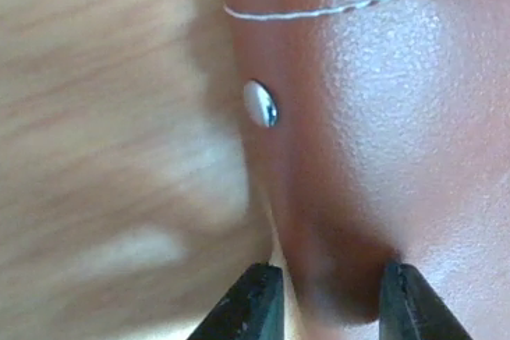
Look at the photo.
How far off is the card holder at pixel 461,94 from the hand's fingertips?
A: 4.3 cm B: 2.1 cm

A

